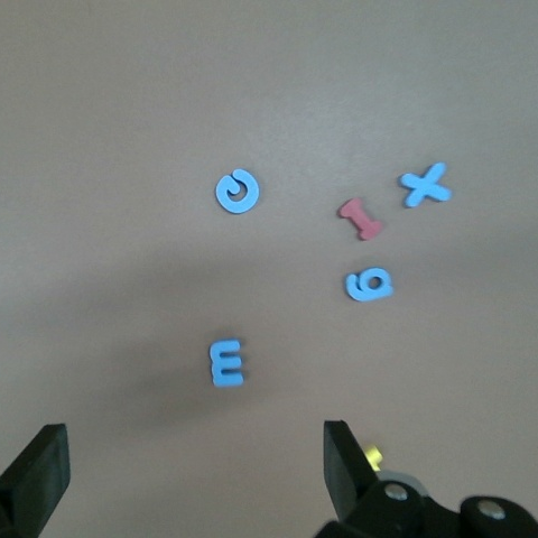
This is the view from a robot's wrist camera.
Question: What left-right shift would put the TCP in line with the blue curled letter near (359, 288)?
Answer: 11.8 cm right

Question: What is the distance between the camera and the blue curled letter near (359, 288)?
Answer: 34.4 cm

